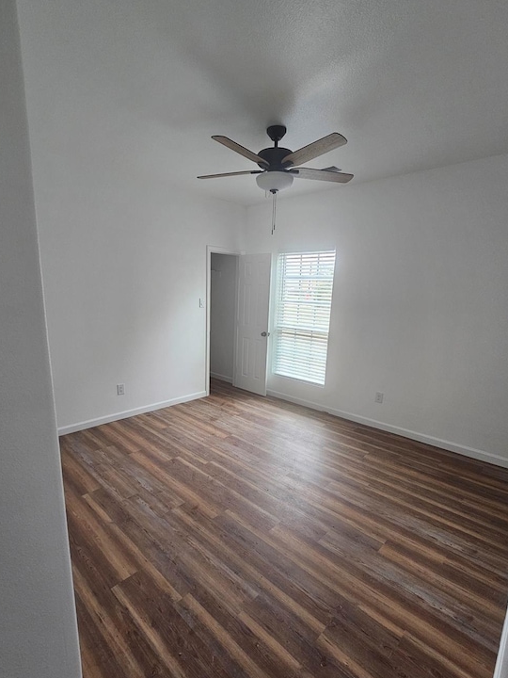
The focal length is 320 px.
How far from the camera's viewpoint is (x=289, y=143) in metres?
2.75

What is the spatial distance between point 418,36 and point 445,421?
308 cm

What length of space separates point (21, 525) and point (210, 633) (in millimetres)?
1130

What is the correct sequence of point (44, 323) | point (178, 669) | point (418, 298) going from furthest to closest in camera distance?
point (418, 298) > point (178, 669) > point (44, 323)

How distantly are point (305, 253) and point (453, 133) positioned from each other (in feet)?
6.55

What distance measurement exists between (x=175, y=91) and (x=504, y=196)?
2.80 m

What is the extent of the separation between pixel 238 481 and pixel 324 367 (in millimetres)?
2123

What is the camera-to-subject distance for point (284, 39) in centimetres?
165

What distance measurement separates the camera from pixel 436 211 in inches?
128

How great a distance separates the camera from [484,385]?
306cm

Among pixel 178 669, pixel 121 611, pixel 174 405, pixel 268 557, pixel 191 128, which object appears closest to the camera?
pixel 178 669

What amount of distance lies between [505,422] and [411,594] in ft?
6.70

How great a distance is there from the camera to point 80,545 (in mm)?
1858

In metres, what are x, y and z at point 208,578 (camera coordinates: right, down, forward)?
(-0.25, 1.32, 1.68)

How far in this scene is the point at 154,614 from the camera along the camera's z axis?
4.82 ft

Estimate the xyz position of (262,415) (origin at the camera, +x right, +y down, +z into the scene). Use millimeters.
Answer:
(108, 992, 4036)

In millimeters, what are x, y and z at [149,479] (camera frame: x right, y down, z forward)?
(-875, 1174, 2562)

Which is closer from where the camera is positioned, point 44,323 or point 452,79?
point 44,323

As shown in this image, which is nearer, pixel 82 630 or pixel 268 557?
pixel 82 630

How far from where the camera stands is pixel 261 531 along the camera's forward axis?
6.72ft

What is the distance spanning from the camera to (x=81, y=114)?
7.66ft

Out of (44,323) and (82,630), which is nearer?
(44,323)

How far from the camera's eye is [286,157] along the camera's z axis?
229 centimetres
